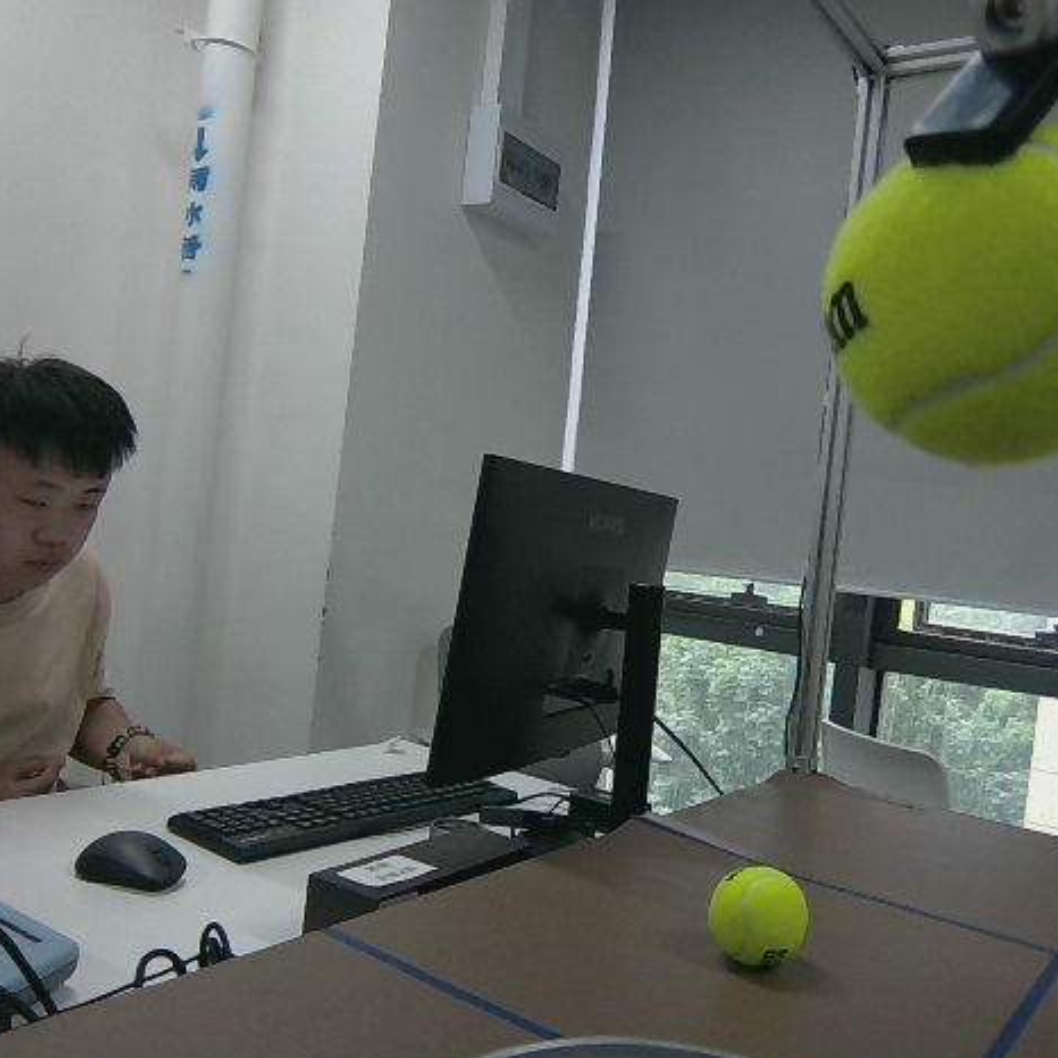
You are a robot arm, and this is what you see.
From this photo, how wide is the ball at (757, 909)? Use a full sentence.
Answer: The ball at (757, 909) is approximately 2.6 inches in width.
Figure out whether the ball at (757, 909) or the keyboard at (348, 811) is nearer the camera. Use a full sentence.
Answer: Depth-wise, of the keyboard at (348, 811) and the ball at (757, 909), the nearer is the ball.
